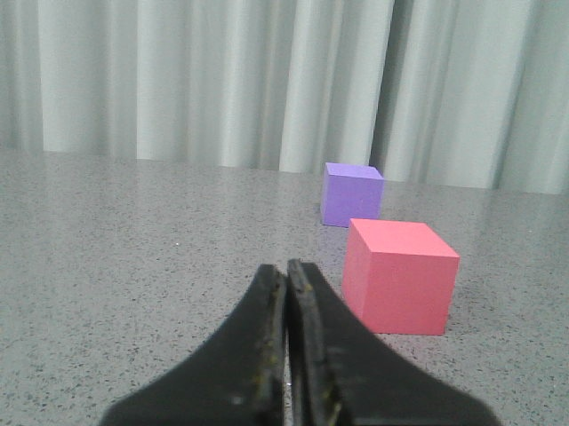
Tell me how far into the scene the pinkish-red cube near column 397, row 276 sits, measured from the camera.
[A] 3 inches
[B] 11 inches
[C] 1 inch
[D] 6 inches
[B] 11 inches
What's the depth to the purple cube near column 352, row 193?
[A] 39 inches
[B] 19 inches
[B] 19 inches
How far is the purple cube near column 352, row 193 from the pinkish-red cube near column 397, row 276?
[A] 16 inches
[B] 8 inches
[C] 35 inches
[B] 8 inches
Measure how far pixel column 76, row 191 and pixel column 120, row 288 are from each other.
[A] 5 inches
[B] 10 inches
[B] 10 inches
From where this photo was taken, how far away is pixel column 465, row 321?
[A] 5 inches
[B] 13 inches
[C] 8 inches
[B] 13 inches
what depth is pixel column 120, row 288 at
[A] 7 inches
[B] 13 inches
[B] 13 inches
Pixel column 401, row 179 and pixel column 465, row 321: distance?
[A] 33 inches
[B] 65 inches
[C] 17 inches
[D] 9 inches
[C] 17 inches
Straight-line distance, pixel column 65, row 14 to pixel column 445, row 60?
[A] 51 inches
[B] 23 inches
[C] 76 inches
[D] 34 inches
[B] 23 inches
